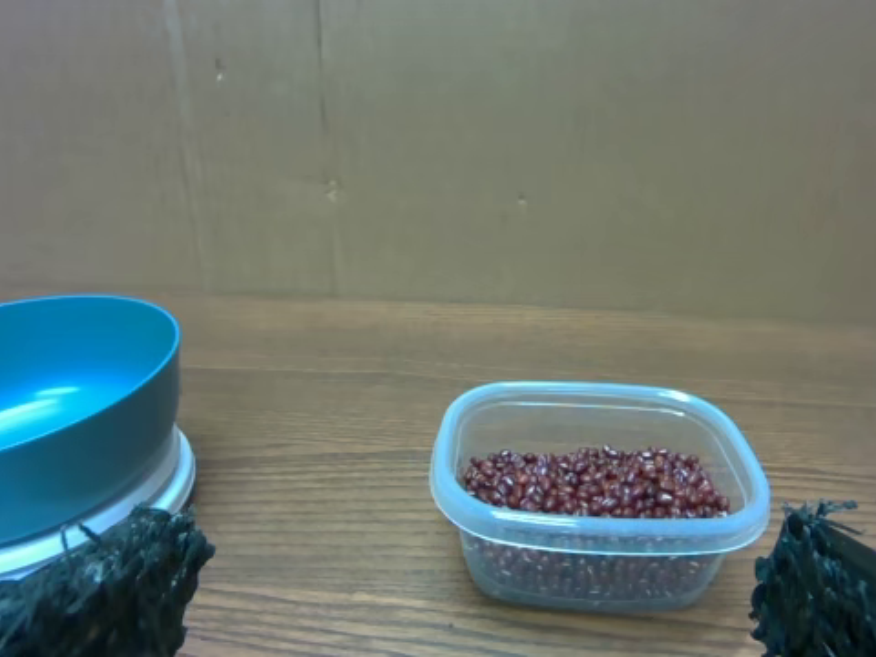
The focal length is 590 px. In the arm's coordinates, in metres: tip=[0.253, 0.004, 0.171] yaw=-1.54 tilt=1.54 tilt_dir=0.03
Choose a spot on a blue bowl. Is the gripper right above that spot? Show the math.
Blue bowl: pixel (44, 375)
Going straight down, the gripper lands: below the picture
Gap right in the picture: about -0.275 m
Gap up in the picture: about 0.244 m
Picture right, in the arm's axes = (cos(yaw), sin(yaw)) = (cos(-1.54), sin(-1.54)) = (0.031, -1.000)
Picture up, in the arm's axes = (-sin(yaw), cos(yaw)) = (1.000, 0.031)
Move = gap right * picture right + gap up * picture up = -0.275 * (0.031, -1.000) + 0.244 * (1.000, 0.031) = (0.235, 0.283) m
Goal = tip + move = (0.253, 0.004) + (0.235, 0.283) = (0.488, 0.287) m
Distance to move = sqrt(0.235^2 + 0.283^2) = 0.368 m
Lined up (within 0.02 m)? 0.368 >= 0.02, so no
